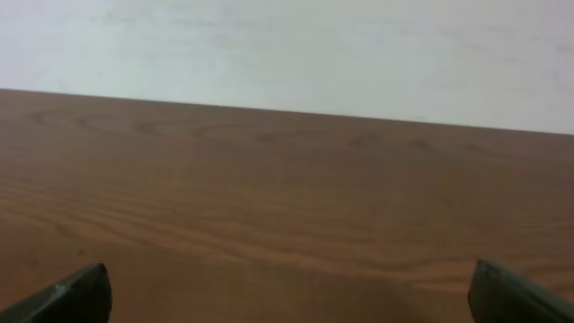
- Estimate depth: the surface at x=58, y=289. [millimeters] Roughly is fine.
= 77
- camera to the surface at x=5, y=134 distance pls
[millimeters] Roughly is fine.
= 538
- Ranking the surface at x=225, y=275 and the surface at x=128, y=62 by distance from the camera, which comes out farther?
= surface at x=128, y=62
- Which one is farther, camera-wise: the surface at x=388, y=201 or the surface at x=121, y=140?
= surface at x=121, y=140
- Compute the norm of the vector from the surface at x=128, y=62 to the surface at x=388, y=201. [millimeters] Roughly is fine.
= 492
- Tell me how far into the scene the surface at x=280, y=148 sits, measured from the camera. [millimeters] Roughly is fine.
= 508
